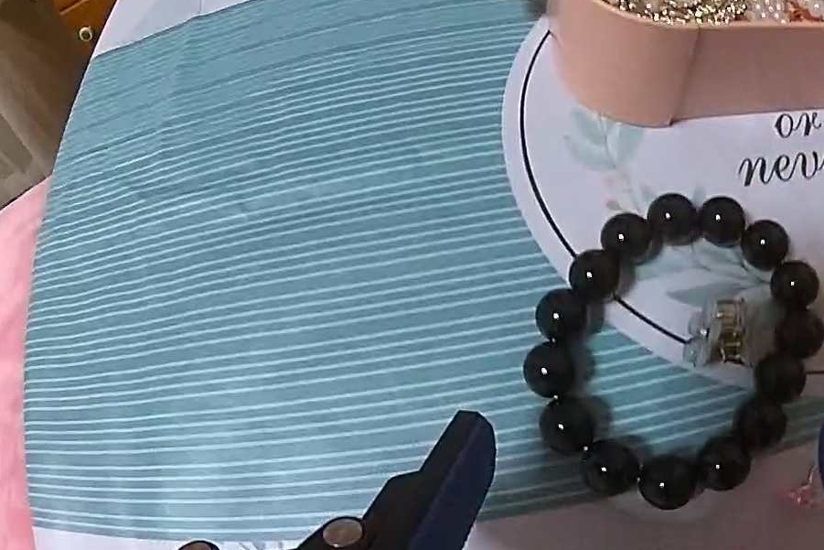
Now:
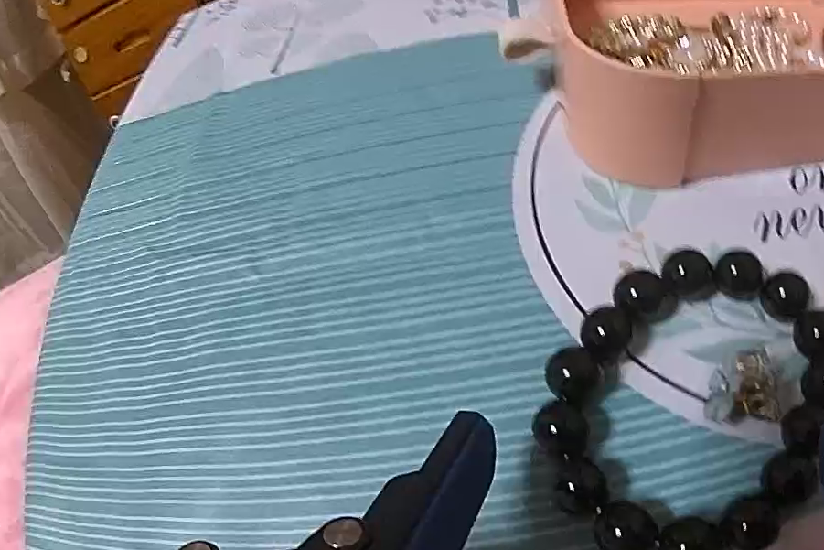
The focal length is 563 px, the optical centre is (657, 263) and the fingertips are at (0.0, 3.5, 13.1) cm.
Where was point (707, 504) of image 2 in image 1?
[683, 442]
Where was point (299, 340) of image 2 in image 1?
[290, 280]
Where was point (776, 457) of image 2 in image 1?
[749, 400]
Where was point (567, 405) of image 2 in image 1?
[556, 347]
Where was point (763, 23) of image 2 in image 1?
out of view
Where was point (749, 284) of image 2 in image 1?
[731, 231]
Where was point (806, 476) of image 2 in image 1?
[774, 422]
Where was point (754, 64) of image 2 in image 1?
[748, 3]
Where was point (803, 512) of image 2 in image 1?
[770, 455]
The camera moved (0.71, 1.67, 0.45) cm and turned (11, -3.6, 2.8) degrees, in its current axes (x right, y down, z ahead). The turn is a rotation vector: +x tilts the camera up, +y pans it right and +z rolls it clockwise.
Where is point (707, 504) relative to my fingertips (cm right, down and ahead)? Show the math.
Match in image 1: (683, 442)
Lens distortion: too large to triangulate
Depth by eye ≈ 14.5 cm
Right of the camera ≈ 1.4 cm
Down from the camera ≈ 6.7 cm
Offset = (right, down, depth) − fingertips = (1.4, 6.7, 14.5) − (0.0, 3.5, 13.1) = (1.4, 3.2, 1.4) cm
Between the fingers? no
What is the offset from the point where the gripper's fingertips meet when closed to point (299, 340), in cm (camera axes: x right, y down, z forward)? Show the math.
Match in image 1: (290, 280)
Lens distortion: too large to triangulate
Depth by eye ≈ 15.7 cm
Right of the camera ≈ -11.8 cm
Down from the camera ≈ 2.6 cm
Offset = (right, down, depth) − fingertips = (-11.8, 2.6, 15.7) − (0.0, 3.5, 13.1) = (-11.8, -0.9, 2.6) cm
Between the fingers? no
